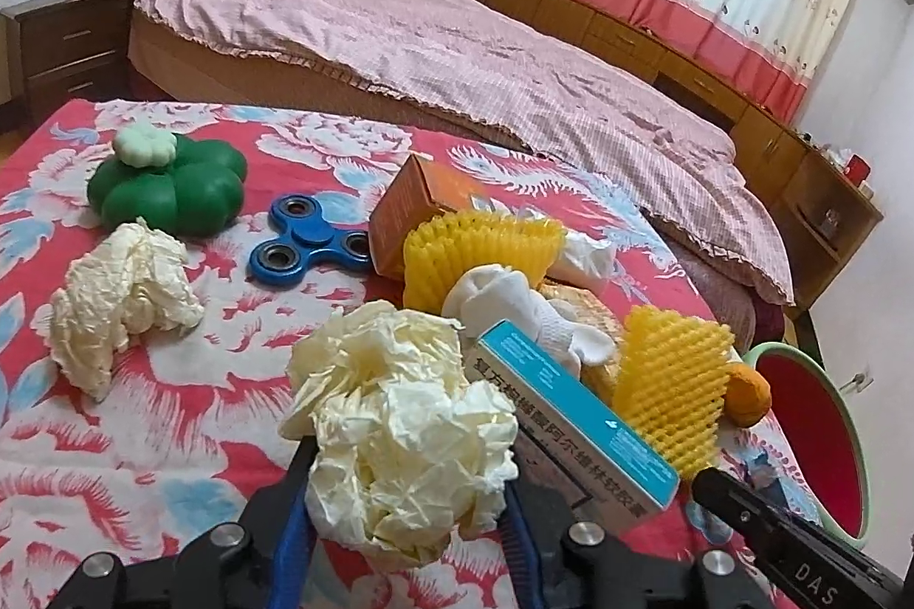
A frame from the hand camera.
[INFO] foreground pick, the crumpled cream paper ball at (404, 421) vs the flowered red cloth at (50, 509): crumpled cream paper ball
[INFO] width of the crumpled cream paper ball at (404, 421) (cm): 4
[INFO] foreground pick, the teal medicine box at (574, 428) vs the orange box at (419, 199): teal medicine box
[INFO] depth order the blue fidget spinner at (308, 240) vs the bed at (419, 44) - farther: bed
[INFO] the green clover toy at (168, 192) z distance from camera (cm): 20
